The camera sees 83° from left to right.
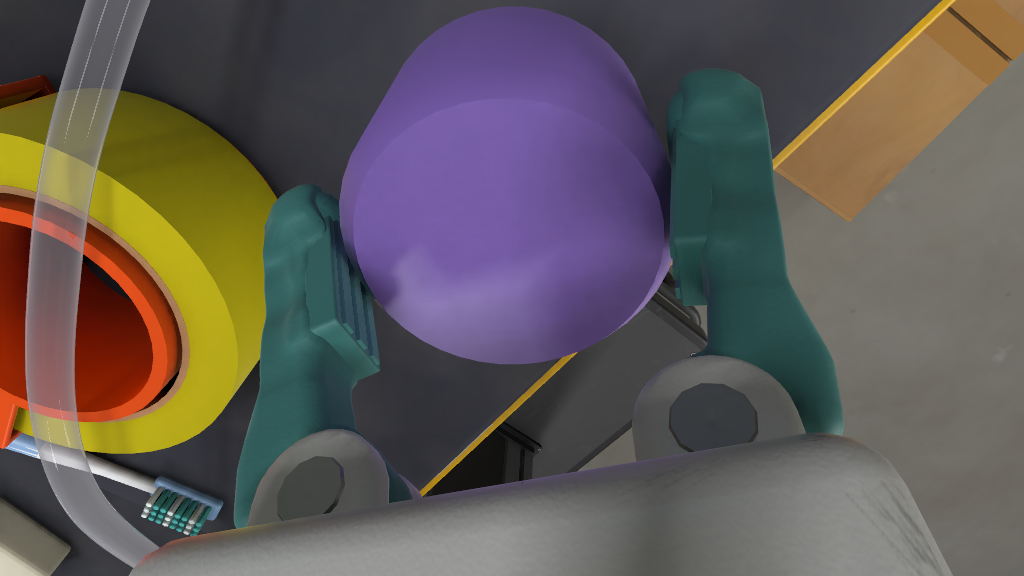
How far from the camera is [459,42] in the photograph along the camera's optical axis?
107 mm

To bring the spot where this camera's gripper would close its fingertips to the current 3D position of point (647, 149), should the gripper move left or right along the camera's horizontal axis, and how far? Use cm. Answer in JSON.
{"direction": "right", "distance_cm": 2.4}

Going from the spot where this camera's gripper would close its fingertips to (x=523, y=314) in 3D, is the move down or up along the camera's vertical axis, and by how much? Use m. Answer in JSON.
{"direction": "down", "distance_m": 0.029}

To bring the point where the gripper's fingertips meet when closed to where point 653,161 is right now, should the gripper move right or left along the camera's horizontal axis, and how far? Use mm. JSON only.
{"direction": "right", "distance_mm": 25}

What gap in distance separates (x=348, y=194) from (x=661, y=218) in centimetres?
5.5

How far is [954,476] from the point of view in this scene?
125.3 centimetres

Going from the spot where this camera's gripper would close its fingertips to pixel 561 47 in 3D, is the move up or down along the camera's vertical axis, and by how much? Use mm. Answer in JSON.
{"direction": "up", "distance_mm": 19}

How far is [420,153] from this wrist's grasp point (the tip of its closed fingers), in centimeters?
2.9

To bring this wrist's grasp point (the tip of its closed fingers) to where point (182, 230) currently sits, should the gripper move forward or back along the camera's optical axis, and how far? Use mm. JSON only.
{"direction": "forward", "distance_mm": 32}

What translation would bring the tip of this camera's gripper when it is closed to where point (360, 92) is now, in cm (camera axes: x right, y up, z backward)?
(-4.5, 3.7, -6.0)

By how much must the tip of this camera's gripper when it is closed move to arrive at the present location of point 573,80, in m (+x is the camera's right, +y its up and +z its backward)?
(0.011, 0.009, 0.029)

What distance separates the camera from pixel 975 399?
114.8cm

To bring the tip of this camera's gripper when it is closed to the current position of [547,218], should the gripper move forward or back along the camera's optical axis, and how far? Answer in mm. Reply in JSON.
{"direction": "back", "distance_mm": 19}

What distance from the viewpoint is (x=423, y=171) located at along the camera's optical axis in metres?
0.097

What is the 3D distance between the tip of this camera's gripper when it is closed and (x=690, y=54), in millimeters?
86

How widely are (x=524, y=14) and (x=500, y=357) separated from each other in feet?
0.231

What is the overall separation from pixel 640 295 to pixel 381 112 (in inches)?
2.25

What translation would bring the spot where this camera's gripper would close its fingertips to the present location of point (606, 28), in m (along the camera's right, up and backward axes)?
(0.029, 0.052, -0.047)

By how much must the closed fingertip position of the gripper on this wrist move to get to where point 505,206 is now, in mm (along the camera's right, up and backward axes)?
(1, -9, 20)

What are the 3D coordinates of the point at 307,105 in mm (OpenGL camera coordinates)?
(-65, 58, -184)
